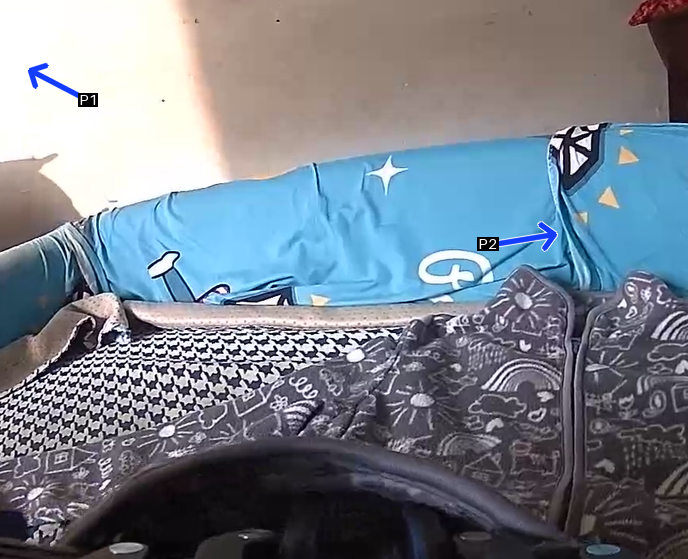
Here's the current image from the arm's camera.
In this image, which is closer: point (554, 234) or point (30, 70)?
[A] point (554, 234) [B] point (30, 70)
[A] point (554, 234)
